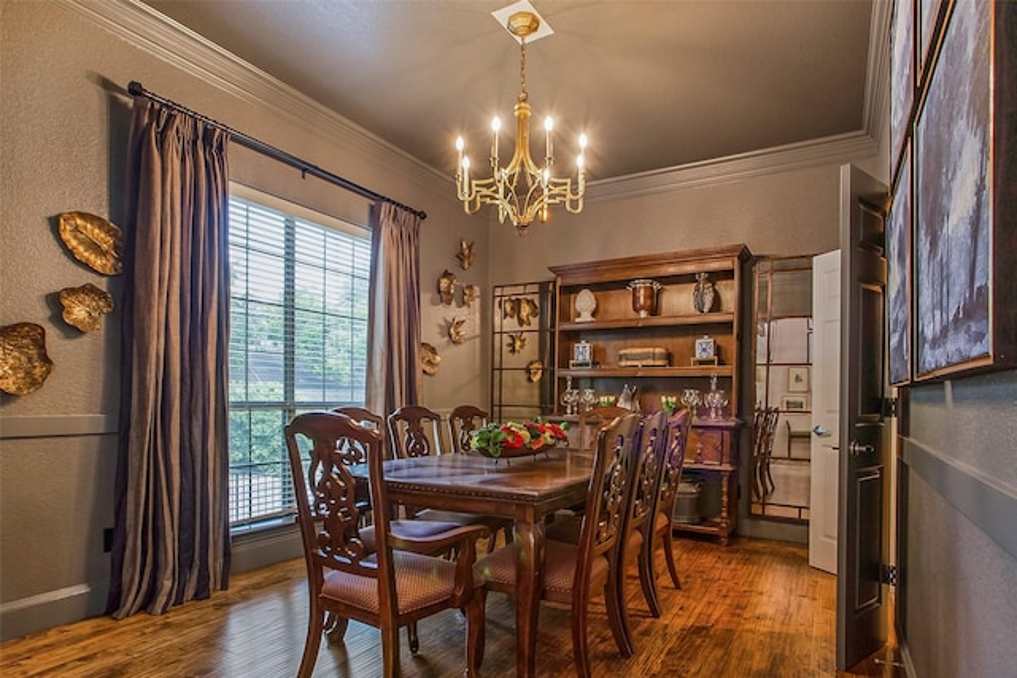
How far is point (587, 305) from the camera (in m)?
5.328
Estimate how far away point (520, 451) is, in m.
2.719
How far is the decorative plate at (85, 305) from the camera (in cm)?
277.7
